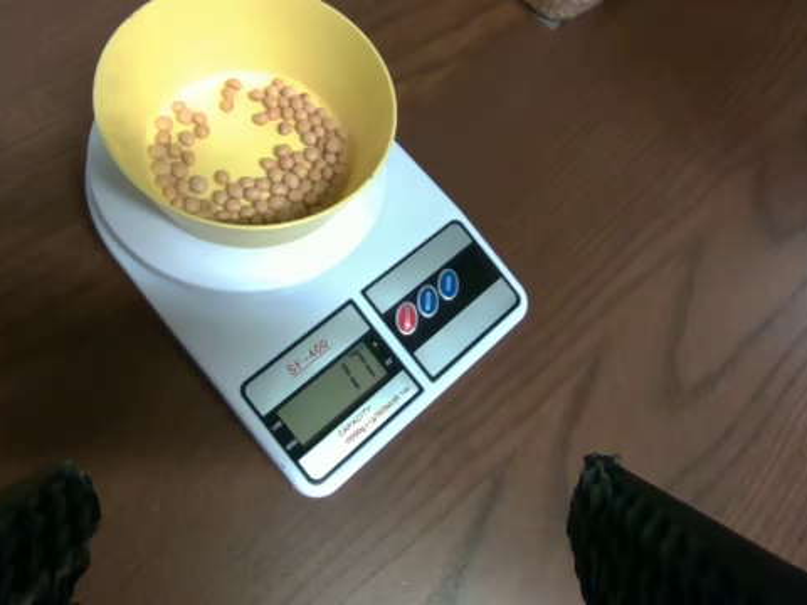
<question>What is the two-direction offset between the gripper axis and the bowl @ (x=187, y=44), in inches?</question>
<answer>left 2.7; up 2.7</answer>
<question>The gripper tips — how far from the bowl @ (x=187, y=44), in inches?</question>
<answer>8.7</answer>
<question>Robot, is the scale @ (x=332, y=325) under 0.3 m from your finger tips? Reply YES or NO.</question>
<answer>YES</answer>
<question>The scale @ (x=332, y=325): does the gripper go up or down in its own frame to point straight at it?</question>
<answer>down</answer>
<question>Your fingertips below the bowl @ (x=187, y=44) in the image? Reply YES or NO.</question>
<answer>YES</answer>
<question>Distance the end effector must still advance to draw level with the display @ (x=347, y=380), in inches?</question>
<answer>5.5</answer>
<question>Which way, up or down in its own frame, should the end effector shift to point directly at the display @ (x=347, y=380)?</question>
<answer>down</answer>
